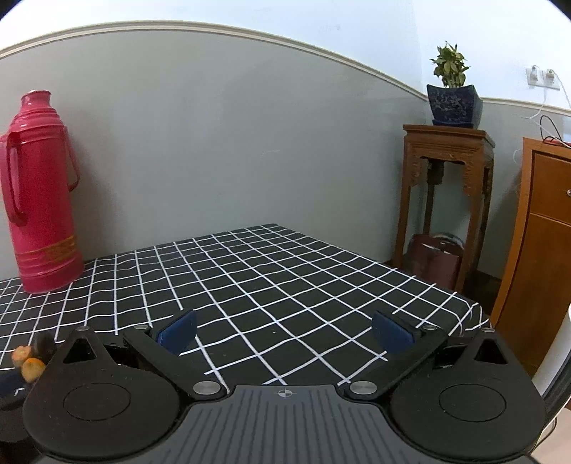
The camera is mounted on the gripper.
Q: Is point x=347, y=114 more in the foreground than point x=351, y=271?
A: no
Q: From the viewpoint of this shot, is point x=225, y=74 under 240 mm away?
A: no
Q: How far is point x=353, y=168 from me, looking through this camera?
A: I'd say 856 mm.
